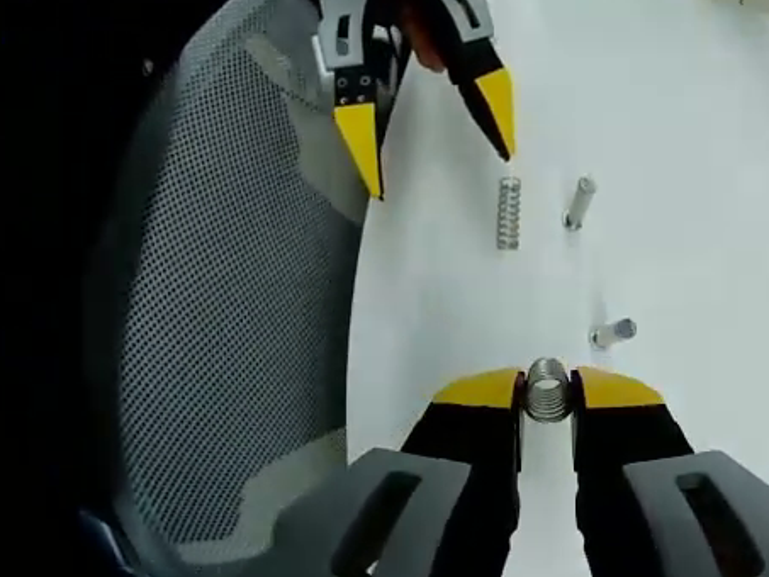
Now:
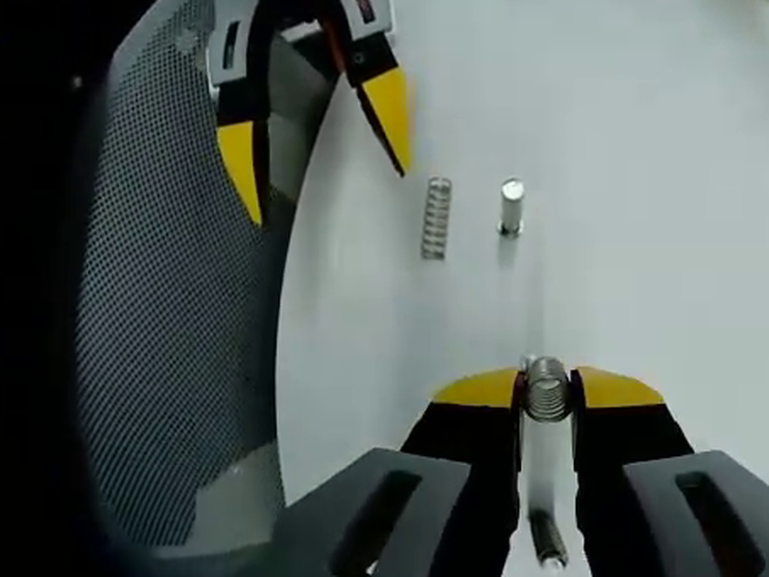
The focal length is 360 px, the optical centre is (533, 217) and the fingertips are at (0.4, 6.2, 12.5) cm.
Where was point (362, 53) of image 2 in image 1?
[468, 54]
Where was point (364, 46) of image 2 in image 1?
[471, 48]
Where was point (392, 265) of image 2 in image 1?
[471, 255]
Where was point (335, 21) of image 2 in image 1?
[433, 26]
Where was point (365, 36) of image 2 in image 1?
[473, 40]
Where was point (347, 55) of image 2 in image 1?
[448, 56]
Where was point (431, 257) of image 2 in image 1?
[507, 247]
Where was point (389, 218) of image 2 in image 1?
[464, 213]
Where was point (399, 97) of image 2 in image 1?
[507, 92]
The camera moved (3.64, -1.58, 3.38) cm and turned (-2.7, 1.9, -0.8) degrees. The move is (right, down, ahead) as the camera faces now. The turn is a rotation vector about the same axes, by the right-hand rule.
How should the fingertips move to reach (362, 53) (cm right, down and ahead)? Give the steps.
In image 1: (468, 54)
Lens distortion: too large to triangulate
Depth by eye ~ 14.3 cm
Right of the camera ~ -8.0 cm
Down from the camera ~ -7.7 cm
Offset = (right, down, depth) - fingertips = (-8.0, -7.7, 14.3) - (0.4, 6.2, 12.5) = (-8.4, -13.9, 1.8) cm
Between the fingers? no
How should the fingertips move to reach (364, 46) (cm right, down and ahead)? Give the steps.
In image 1: (471, 48)
Lens distortion: too large to triangulate
Depth by eye ~ 14.2 cm
Right of the camera ~ -7.9 cm
Down from the camera ~ -8.0 cm
Offset = (right, down, depth) - fingertips = (-7.9, -8.0, 14.2) - (0.4, 6.2, 12.5) = (-8.3, -14.2, 1.7) cm
Between the fingers? no
